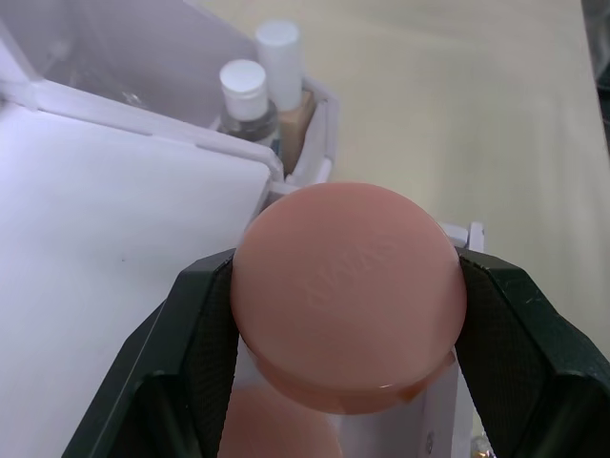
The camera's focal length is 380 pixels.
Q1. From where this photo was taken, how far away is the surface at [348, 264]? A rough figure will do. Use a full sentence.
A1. The depth of the surface at [348, 264] is 8 centimeters.

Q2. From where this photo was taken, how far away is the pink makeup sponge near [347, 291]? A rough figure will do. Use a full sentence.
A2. The depth of the pink makeup sponge near [347, 291] is 8 centimeters.

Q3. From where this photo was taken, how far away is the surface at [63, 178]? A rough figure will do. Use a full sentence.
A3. The depth of the surface at [63, 178] is 14 centimeters.

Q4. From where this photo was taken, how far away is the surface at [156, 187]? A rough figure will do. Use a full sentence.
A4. The depth of the surface at [156, 187] is 14 centimeters.

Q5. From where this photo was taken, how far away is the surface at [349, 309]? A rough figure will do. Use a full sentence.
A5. The depth of the surface at [349, 309] is 8 centimeters.

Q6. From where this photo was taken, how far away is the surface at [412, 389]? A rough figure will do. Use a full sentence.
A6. The depth of the surface at [412, 389] is 7 centimeters.

